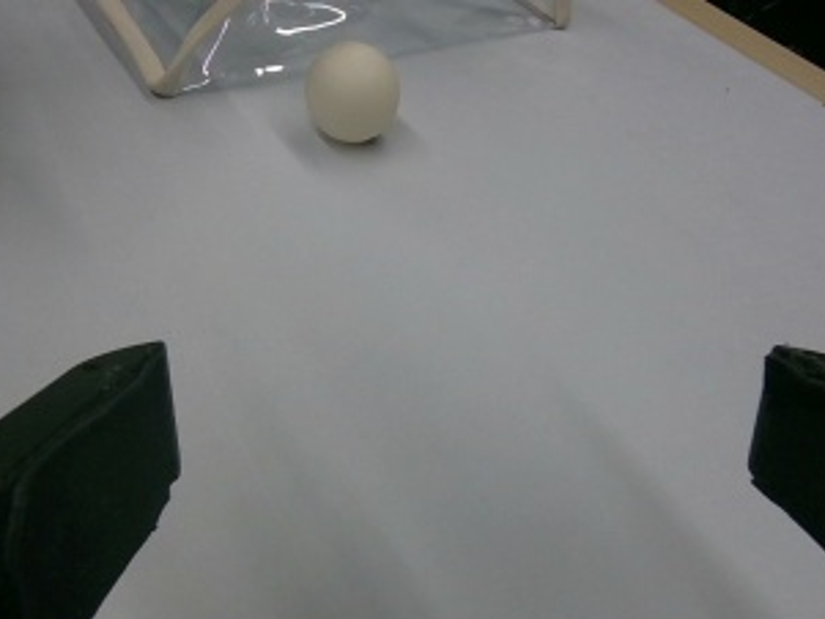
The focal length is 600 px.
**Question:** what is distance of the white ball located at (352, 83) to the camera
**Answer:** 9.3 inches.

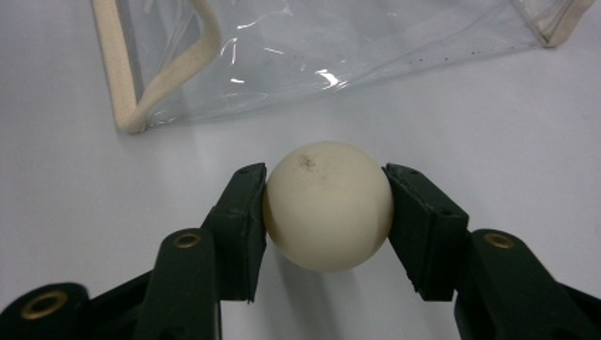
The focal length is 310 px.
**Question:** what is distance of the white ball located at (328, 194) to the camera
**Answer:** 2.6 inches.

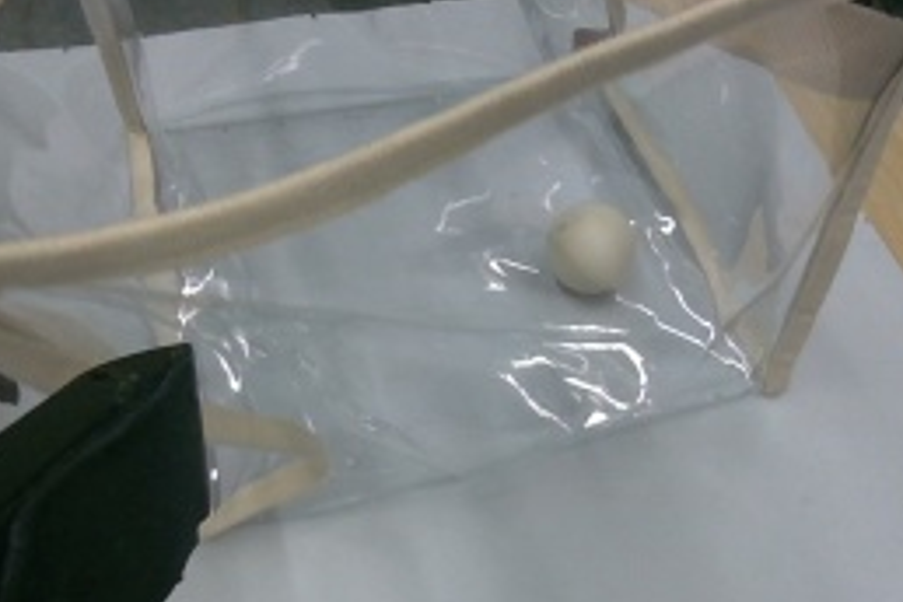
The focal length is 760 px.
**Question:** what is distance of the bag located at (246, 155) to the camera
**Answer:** 14.4 inches.

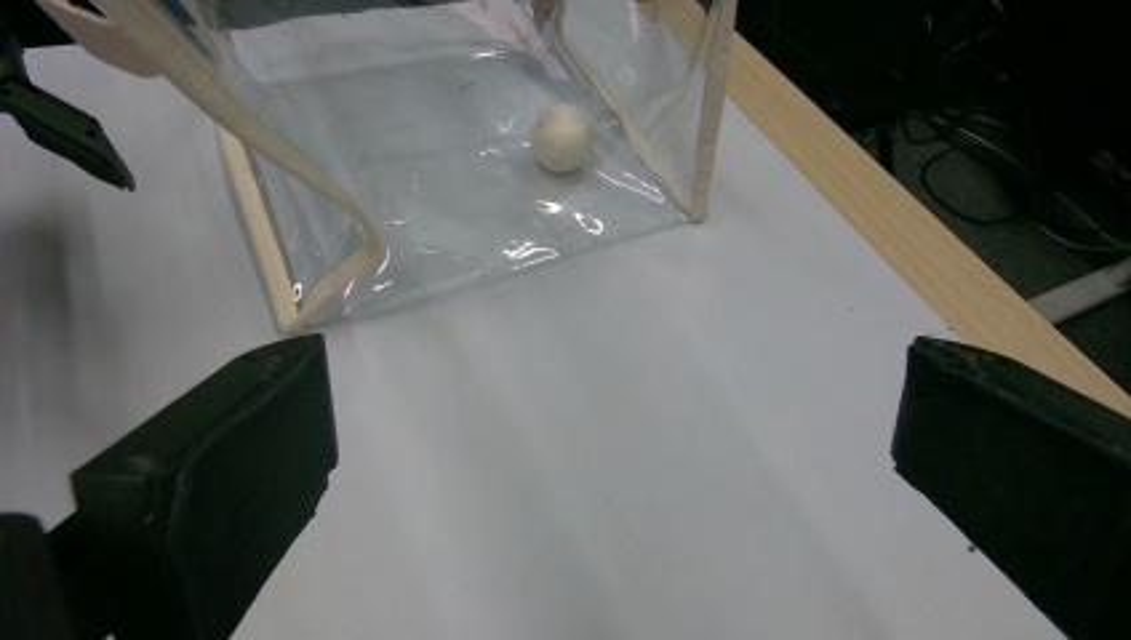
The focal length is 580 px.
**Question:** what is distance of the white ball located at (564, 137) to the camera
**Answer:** 13.6 inches.

